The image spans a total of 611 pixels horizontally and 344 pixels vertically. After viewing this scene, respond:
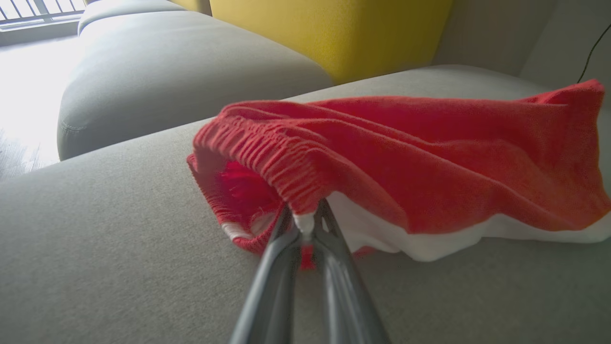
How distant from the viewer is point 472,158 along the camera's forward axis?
164mm

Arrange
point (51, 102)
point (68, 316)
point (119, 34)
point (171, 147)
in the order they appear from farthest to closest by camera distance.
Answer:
point (51, 102) > point (119, 34) > point (171, 147) > point (68, 316)

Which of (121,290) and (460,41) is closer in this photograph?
(121,290)

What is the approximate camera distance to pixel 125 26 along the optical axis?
844mm

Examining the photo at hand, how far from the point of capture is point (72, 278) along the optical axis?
12.9 centimetres

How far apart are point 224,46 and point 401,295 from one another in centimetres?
68.1

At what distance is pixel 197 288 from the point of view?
0.127 m

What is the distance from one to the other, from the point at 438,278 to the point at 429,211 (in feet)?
0.127

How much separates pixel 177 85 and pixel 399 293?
0.480 m

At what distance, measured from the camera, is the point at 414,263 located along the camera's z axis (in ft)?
0.452

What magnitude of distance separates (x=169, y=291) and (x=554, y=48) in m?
0.901

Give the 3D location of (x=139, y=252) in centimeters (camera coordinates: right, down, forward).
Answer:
(-10.3, 5.5, 14.3)

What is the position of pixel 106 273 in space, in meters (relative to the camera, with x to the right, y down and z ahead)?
(-0.117, 0.065, 0.132)

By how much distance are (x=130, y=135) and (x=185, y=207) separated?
0.313 metres

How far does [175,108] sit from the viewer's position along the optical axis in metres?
0.421

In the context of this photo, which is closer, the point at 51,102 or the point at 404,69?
the point at 404,69

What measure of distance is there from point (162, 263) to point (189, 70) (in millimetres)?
447

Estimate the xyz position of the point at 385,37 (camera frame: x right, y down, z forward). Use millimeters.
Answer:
(186, -287, 521)

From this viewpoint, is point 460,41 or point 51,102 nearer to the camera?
point 460,41

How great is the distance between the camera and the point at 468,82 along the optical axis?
0.403m

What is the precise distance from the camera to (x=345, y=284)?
6.2 centimetres

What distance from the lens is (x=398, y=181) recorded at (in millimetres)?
134

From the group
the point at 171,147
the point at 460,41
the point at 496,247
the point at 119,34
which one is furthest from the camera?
the point at 119,34
